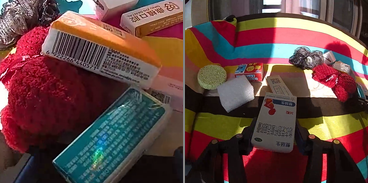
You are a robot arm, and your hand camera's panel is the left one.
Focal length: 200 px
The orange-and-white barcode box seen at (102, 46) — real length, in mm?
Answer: Around 72 mm.
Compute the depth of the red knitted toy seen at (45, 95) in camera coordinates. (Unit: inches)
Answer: Around 4.0 in.
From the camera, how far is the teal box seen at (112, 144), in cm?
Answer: Around 9.8 cm.
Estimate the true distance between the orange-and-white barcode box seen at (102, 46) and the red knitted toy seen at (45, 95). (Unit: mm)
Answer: Around 43 mm.
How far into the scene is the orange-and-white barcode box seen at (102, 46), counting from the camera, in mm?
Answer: Around 112 mm.
